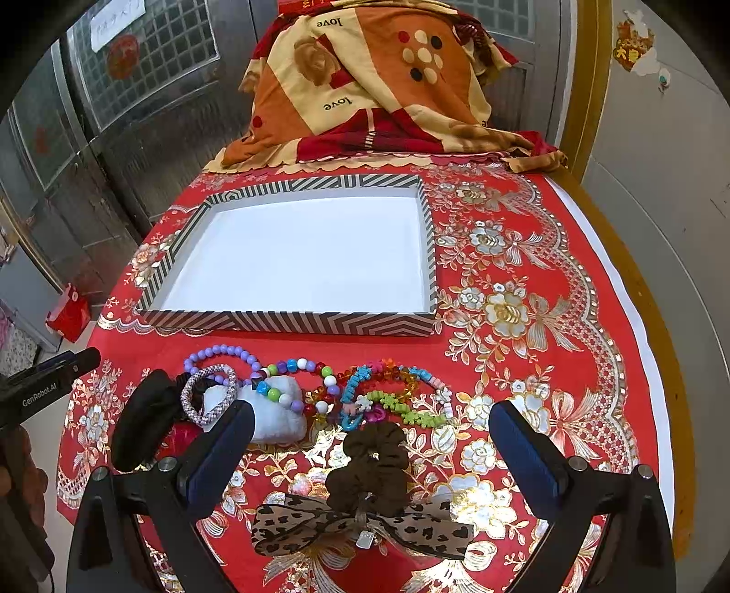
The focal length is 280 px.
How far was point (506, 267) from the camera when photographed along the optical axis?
0.930 feet

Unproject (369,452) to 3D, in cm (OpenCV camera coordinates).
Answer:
(0.1, 9.0, 18.2)

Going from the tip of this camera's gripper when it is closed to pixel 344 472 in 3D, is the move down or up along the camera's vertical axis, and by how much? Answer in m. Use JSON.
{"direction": "down", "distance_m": 0.064}

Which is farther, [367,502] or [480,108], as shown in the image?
[480,108]

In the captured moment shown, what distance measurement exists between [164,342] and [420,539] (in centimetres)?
31.7

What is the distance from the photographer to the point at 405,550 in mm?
150

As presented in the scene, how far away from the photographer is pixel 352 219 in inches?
13.41

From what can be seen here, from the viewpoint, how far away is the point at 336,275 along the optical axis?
289 mm

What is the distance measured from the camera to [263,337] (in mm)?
256

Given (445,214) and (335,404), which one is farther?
(445,214)

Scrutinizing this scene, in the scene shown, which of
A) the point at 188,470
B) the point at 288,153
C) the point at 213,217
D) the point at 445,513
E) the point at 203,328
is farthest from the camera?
the point at 288,153

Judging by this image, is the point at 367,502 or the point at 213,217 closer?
the point at 367,502

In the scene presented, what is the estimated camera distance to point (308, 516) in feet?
0.51

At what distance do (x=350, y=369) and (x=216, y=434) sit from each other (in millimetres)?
155

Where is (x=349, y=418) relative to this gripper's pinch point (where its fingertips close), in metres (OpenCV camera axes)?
(-0.015, 0.036, 0.076)

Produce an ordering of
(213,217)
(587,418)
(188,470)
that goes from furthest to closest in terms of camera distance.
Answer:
1. (213,217)
2. (587,418)
3. (188,470)

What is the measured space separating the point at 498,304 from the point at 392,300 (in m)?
0.11

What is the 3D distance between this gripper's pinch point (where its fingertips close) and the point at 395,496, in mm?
83

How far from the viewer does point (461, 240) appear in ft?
1.02

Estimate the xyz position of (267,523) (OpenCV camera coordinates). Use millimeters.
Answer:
(-66, 132, 142)

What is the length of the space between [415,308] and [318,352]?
0.10 m

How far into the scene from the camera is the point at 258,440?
0.18 m

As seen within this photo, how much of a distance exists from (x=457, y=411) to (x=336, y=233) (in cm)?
24.2

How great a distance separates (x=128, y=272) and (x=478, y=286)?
20.20 inches

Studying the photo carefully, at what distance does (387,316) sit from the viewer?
0.711ft

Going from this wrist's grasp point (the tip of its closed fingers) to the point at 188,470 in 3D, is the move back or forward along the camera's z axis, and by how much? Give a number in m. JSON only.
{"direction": "back", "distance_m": 0.069}

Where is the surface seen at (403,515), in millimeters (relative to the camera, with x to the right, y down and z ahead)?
(23, 123, 149)
